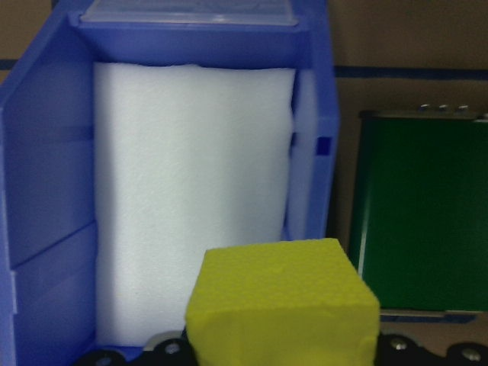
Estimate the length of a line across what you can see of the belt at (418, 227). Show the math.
Actual span: about 15.8 cm
Edges: (418, 110), (418, 309)
Span in the image = 309 - 110 = 199 px
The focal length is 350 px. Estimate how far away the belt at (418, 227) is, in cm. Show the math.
Distance from the camera = focal length * actual span / span in the image = 350 * 15.8 / 199 = 27.8 cm
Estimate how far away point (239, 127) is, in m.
0.299
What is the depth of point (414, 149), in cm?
26.5
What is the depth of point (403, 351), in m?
0.104
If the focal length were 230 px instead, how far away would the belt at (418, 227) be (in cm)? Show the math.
Distance from the camera = focal length * actual span / span in the image = 230 * 15.8 / 199 = 18.3 cm
